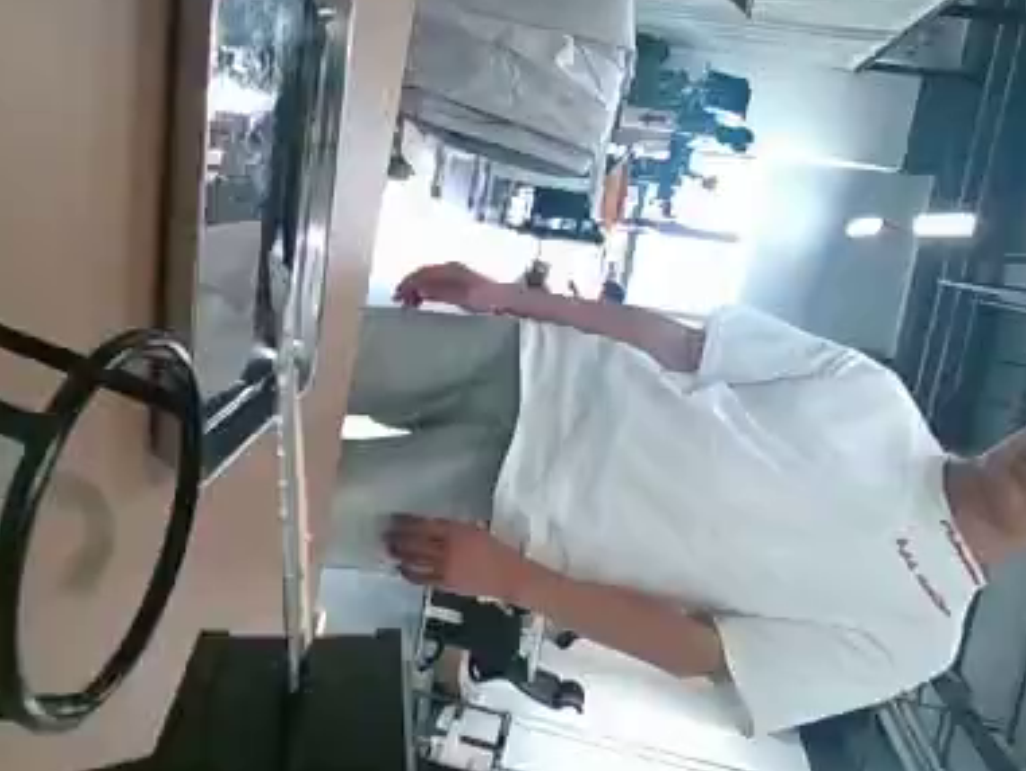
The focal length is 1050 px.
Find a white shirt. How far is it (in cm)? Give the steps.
Pixel: (763, 489)
Edges: (527, 324), (955, 655)
Apparent size = √((955 − 527)² + (655 − 324)²) = 541 px
True size ≈ 60.6 cm
Depth = focal length × true size ÷ apparent size = 1050 × 60.6 ÷ 541 = 117.6 cm
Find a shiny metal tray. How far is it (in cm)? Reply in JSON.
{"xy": [265, 17], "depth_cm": 55.8}
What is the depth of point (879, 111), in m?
5.645
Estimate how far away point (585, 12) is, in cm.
168.0
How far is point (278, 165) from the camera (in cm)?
62.3
